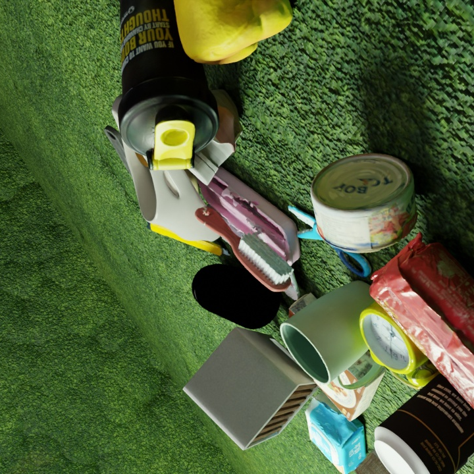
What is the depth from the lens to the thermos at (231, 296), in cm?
99.7
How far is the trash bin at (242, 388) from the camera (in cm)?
90.7
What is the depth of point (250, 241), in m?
0.826
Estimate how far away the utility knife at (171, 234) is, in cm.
104.4
